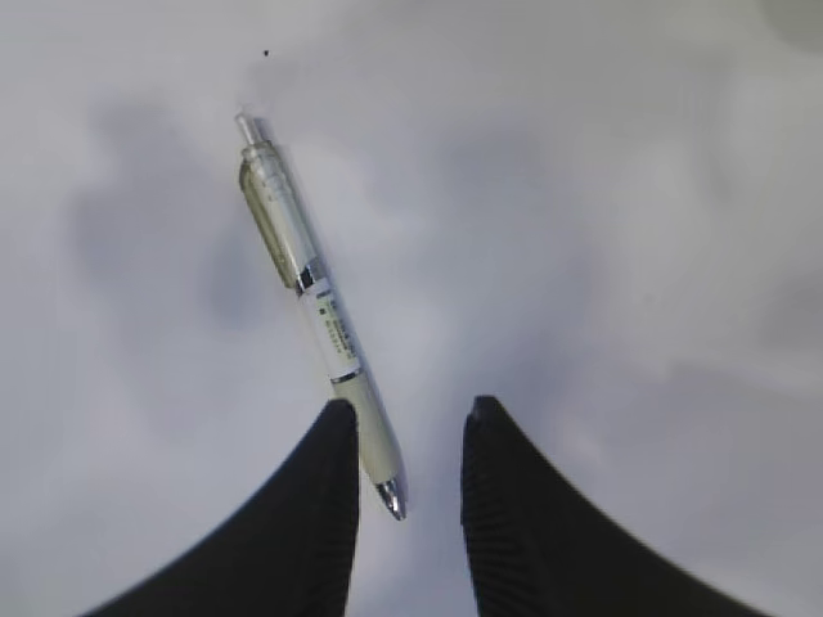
Operator: how much up/down does the arm need to go, in the tool frame, to face the pale translucent pen located at <270, 193> straight on
Measure in centimeters. Count down as positive.
Robot: -1.2
Operator: How far in the gripper's pointing direction does the pale translucent pen located at <270, 193> lie beyond the fingertips? Measure in centimeters.
Robot: 11.3
Operator: to reach the pale translucent pen located at <270, 193> do the jaws go right?
Robot: no
